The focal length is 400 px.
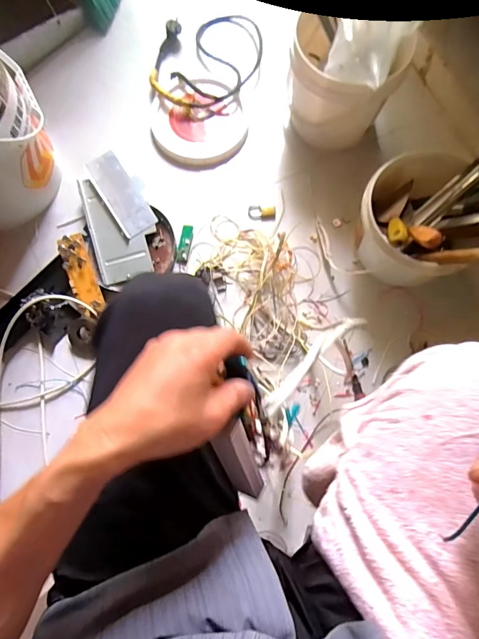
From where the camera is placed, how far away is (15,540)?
0.26m

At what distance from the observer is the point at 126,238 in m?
0.84

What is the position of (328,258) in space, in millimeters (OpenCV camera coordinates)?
(186, -128, 837)

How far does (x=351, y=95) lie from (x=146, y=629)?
2.681 feet

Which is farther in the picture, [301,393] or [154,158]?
[154,158]

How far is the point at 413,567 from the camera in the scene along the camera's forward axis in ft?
1.08

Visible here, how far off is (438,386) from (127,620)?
0.34 m

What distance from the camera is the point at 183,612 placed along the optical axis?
32.9 cm

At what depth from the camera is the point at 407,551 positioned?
1.102 ft

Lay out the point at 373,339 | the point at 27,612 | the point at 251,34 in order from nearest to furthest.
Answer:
the point at 27,612, the point at 373,339, the point at 251,34

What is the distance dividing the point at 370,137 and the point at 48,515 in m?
0.93

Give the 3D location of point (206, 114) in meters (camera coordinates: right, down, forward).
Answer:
(-0.076, -0.470, 0.917)

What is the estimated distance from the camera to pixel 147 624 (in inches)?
12.76

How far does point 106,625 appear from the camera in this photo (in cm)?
33.3

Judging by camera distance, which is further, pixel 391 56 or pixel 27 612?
pixel 391 56

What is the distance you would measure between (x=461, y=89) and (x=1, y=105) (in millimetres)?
918

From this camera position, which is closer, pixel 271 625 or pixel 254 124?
pixel 271 625

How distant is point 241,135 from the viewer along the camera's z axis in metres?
0.92

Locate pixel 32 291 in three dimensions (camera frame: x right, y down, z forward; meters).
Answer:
(-0.423, -0.058, 0.817)

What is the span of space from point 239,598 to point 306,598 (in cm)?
8.8

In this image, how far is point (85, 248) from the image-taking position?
2.707 feet

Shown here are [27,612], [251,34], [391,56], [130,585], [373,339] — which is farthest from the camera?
[251,34]

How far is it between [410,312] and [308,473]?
1.431ft
